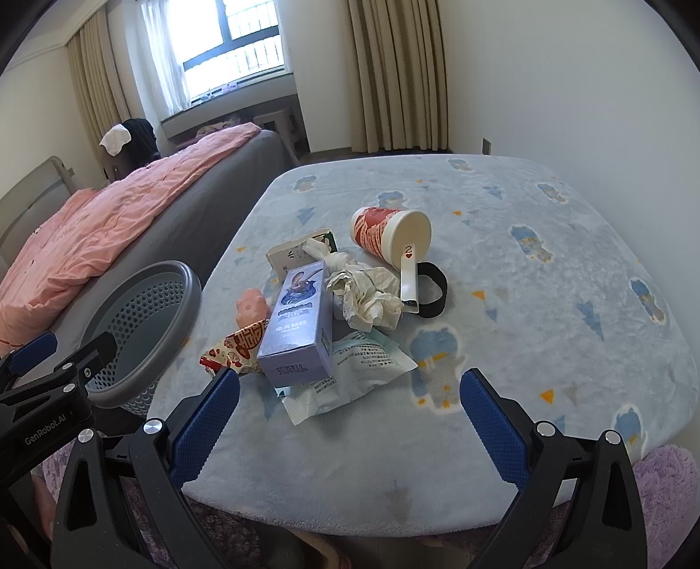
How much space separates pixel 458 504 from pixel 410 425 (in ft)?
0.250

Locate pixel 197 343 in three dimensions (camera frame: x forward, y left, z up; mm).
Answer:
(278, 176, -67)

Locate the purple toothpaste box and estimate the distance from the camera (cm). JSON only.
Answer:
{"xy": [300, 325], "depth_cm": 19.2}

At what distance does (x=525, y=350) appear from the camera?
216 millimetres

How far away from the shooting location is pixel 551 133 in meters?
0.602

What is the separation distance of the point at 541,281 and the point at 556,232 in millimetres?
133

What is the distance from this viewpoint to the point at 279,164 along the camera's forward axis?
110.9cm

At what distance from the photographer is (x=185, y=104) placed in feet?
6.698

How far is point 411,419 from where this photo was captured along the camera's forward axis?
0.637 ft

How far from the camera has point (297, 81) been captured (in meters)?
1.588

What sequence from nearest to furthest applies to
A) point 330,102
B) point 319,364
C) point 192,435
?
point 192,435
point 319,364
point 330,102

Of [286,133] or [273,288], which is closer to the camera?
[273,288]

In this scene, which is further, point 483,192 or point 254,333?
point 483,192

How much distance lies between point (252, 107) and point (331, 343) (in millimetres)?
2441

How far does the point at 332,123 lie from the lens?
1.831m

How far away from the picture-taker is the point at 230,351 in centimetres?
21.5

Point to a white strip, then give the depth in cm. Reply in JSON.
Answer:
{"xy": [408, 280], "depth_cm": 25.5}

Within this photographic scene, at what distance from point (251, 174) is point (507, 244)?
2.833 ft

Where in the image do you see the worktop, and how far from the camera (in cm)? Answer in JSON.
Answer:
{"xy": [552, 280], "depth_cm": 27.0}

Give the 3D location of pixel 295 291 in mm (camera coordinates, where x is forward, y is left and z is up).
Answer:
(244, 49, -7)
